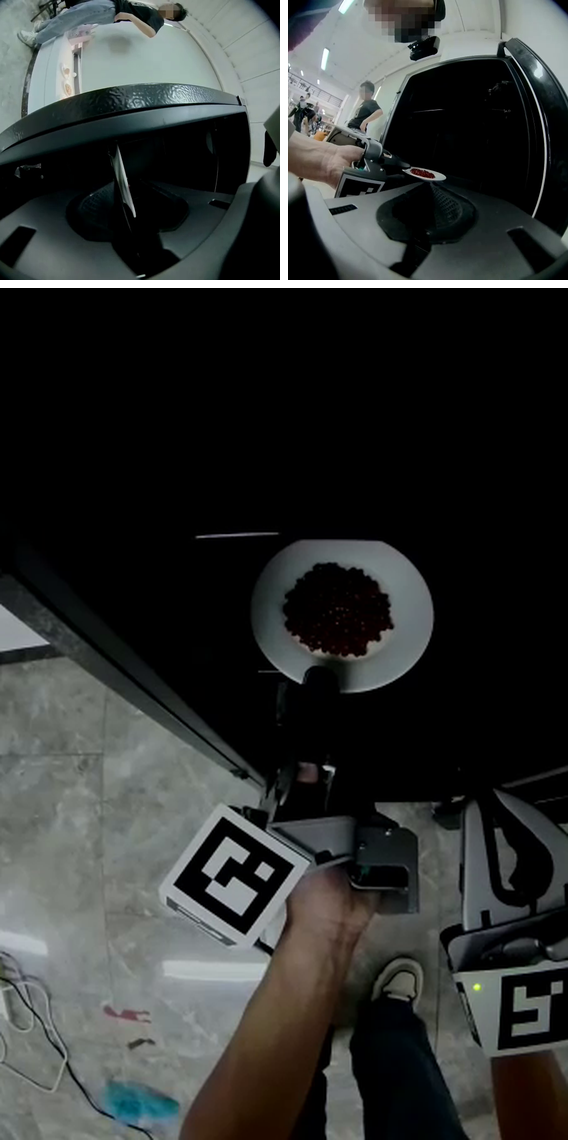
Question: Find the difference in distance from the camera, the point at (118,65) versus the point at (66,91). Reply in plain English.
Answer: The front-to-back separation from the point at (66,91) back to the point at (118,65) is 0.21m.

Question: Find the difference in distance from the camera, the point at (181,80) versus the point at (69,74). Reply in plain English.
Answer: The front-to-back separation from the point at (69,74) back to the point at (181,80) is 0.35m.

Question: Find the difference in distance from the camera, the point at (164,73) versus the point at (65,86). Reply in plain English.
Answer: The front-to-back separation from the point at (65,86) back to the point at (164,73) is 0.35m.

Question: Say the depth of the point at (116,77). Reply in plain English.
Answer: Looking through the camera, the point at (116,77) is about 0.65m away.

Question: How far is the point at (181,80) located from the point at (65,86)? Reply in plain English.
Answer: A straight line from the point at (181,80) to the point at (65,86) would be 1.18m long.

Question: Could you work out the distance between the point at (66,91) and the point at (69,74)? Reply in plain English.
Answer: As the crow flies, the point at (66,91) to the point at (69,74) is 0.22m.

Question: Any idea how far the point at (164,73) is from the point at (116,77)? Reply in plain English.
Answer: The distance of the point at (164,73) from the point at (116,77) is about 0.54m.

